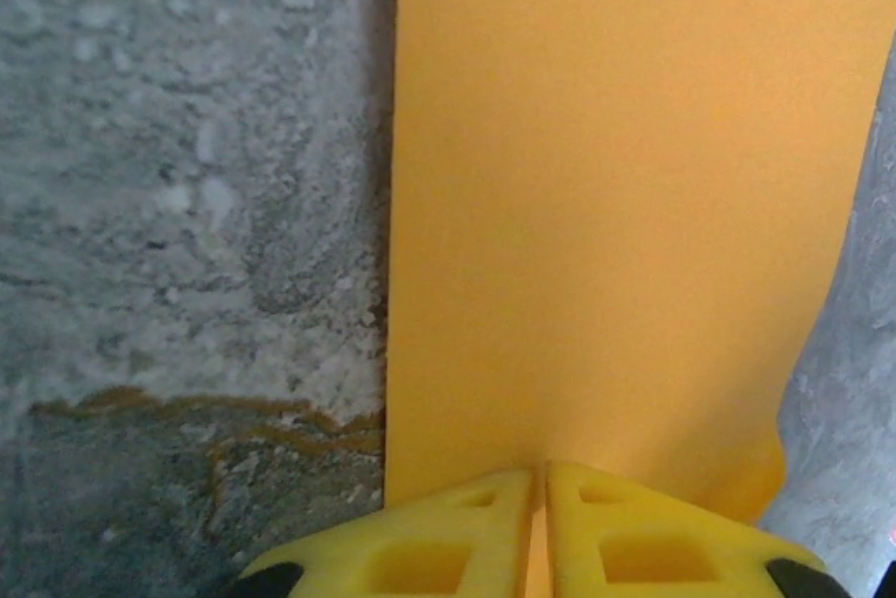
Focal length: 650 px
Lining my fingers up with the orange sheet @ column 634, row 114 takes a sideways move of 0.5 in to the right.
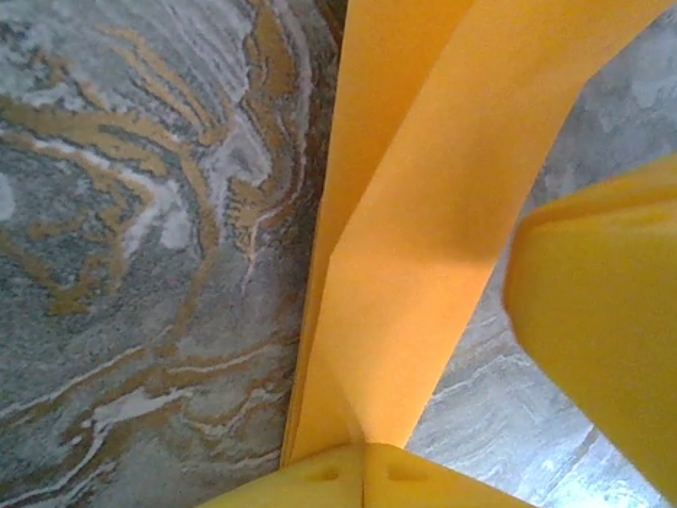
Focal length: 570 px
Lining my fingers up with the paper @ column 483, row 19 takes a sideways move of 0.7 in to the right.
